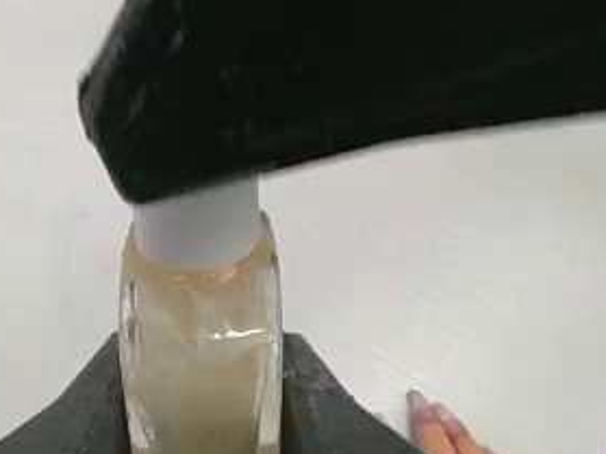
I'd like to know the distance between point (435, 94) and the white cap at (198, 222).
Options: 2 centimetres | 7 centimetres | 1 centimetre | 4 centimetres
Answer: 4 centimetres
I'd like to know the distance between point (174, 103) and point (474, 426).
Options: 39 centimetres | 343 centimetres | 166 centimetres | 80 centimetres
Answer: 39 centimetres
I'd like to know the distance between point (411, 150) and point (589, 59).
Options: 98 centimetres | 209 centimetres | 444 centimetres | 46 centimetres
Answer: 46 centimetres
